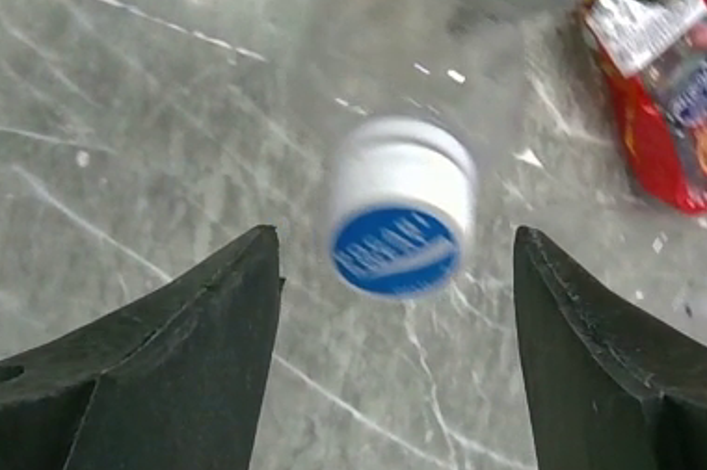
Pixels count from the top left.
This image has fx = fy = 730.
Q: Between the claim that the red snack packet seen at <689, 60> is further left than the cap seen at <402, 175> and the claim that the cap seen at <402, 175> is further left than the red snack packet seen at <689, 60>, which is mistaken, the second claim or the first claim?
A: the first claim
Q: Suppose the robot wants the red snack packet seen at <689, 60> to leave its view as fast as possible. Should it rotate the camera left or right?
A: left
